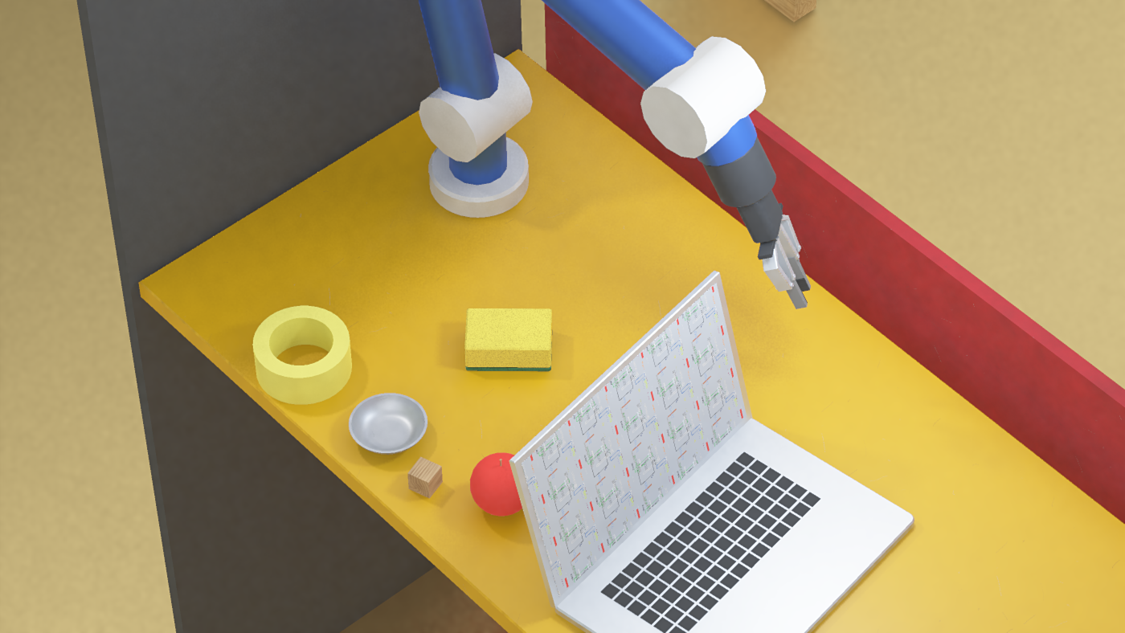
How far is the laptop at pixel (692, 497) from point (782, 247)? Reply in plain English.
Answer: Somewhere around 0.31 metres.
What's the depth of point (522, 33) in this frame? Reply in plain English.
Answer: Point (522, 33) sits about 5.97 metres away.
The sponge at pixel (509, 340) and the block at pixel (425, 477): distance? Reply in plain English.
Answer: Close to 0.22 metres.
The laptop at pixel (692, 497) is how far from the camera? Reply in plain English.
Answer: That's 4.07 metres.
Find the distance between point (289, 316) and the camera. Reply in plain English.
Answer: 4.22 metres or so.
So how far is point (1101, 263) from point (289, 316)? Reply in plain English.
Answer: Straight line: 1.81 metres.
